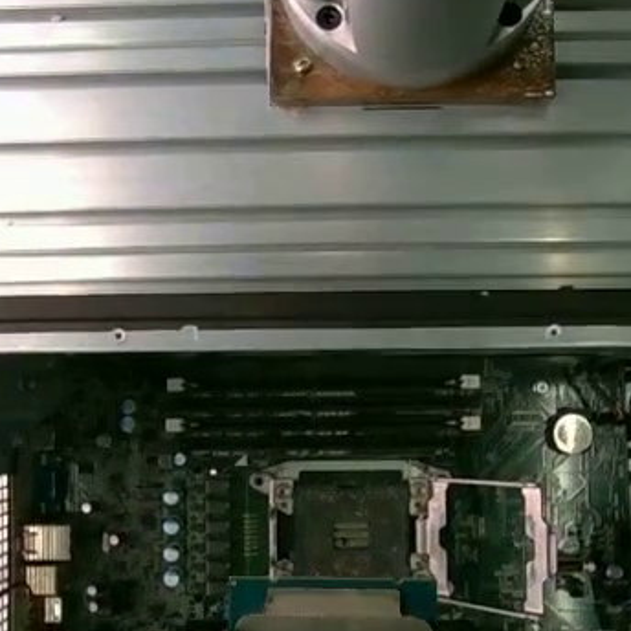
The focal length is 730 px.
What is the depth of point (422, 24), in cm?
34.7
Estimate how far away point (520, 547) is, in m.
0.373
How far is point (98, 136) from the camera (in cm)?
41.3
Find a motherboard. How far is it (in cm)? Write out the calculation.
Position in the image: (180, 476)
Edges: (23, 536), (628, 549)
Size in pixels = √((628 - 23)² + (549 - 536)²) = 605 px
Actual size ≈ 30.2 cm
Distance from the camera = focal length × actual size / size in pixels = 730 × 30.2 / 605 = 36.4 cm
